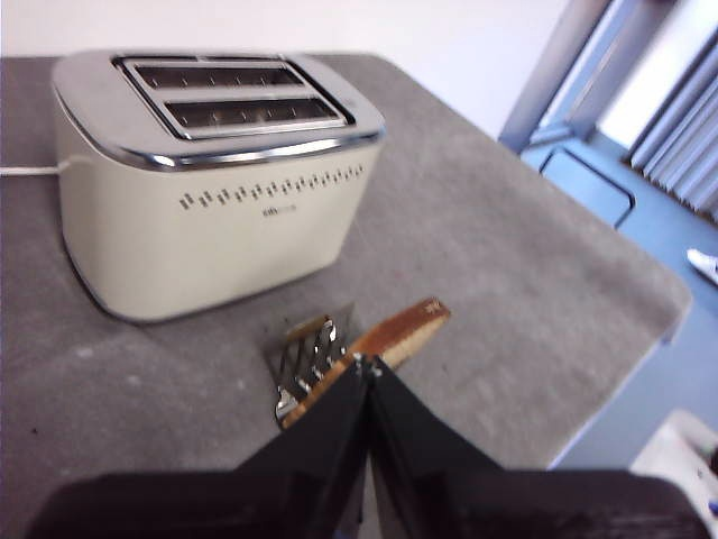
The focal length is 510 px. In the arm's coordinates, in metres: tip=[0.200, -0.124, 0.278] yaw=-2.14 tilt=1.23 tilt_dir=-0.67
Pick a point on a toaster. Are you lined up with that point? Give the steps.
Toaster: pixel (215, 171)
Spot straight below the gripper: below the picture
Offset right in the picture ≈ -0.080 m
Offset up in the picture ≈ 0.223 m
Picture right, in the arm's axes = (cos(yaw), sin(yaw)) = (cos(-2.14), sin(-2.14)) = (-0.539, -0.842)
Picture up, in the arm's axes = (-sin(yaw), cos(yaw)) = (0.842, -0.539)
Move = offset right * picture right + offset up * picture up = -0.080 * (-0.539, -0.842) + 0.223 * (0.842, -0.539) = (0.231, -0.053) m
New position = tip + move = (0.200, -0.124) + (0.231, -0.053) = (0.431, -0.177) m
Length of the move = sqrt(0.231^2 + (-0.053)^2) = 0.237 m
Lined up (within 0.02 m)? 0.237 >= 0.02, so no
